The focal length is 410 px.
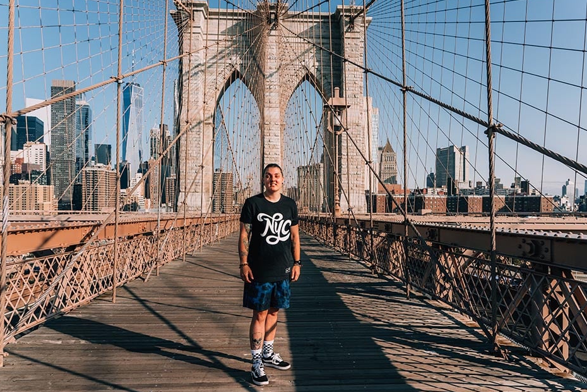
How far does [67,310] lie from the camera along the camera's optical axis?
166 inches

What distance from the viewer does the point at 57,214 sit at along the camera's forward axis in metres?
10.8

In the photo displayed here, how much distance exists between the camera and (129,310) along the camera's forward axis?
4497 mm

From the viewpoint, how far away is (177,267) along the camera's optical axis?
804 cm

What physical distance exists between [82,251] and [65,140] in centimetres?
559

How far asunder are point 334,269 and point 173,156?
8.40m

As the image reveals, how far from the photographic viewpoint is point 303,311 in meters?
4.57

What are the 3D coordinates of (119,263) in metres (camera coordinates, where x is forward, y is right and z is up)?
(5.77, -2.45, -0.96)

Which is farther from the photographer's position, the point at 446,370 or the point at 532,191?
the point at 532,191

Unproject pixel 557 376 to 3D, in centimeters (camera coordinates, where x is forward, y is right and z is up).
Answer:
(263, 172, -118)

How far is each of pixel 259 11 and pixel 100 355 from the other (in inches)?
960

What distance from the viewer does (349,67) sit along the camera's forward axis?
2459 centimetres

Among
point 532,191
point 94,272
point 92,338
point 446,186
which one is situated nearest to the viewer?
point 92,338

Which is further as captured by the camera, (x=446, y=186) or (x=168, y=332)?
(x=446, y=186)

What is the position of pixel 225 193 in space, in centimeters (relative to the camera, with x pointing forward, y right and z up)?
(2195, -364, 12)

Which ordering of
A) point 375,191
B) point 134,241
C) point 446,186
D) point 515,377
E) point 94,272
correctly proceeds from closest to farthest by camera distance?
point 515,377 < point 94,272 < point 134,241 < point 446,186 < point 375,191

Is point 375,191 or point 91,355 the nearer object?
point 91,355

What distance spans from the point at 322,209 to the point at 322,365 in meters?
32.5

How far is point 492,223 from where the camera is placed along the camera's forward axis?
317 centimetres

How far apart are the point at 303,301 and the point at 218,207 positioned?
14139 mm

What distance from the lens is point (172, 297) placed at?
5.21 meters

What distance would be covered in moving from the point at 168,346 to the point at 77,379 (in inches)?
29.5

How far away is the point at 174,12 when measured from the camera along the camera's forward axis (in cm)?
1556
